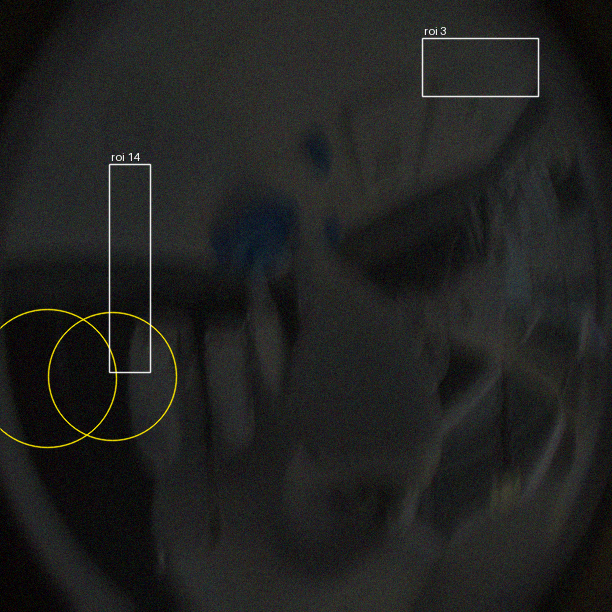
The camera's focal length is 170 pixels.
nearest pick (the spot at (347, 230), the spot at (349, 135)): spot at (349, 135)
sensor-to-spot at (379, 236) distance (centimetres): 33.5
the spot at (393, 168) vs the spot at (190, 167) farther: spot at (393, 168)
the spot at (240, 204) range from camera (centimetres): 12.0
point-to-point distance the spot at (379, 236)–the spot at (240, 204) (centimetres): 31.1
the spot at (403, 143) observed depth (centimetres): 9.7
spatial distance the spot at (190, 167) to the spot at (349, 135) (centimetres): 9.8
